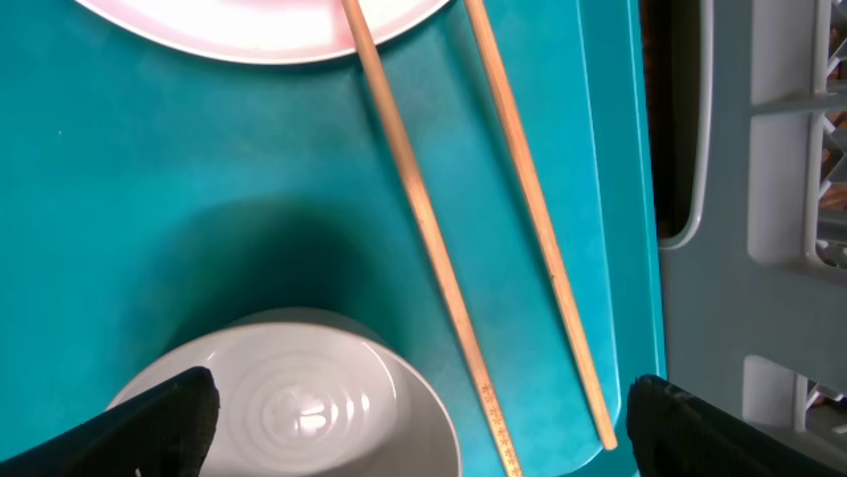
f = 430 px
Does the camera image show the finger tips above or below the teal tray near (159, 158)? below
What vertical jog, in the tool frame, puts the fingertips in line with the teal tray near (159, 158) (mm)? 30 millimetres up
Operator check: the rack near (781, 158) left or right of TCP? right
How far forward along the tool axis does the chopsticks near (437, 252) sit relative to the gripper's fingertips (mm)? 72 millimetres
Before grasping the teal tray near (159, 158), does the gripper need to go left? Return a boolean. true
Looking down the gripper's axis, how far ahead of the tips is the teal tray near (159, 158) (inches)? 3.3 inches
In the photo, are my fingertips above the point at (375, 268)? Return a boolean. false
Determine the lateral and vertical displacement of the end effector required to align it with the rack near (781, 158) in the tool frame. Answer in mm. 115 millimetres right, then 36 millimetres up
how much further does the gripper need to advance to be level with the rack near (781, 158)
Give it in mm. 63 millimetres
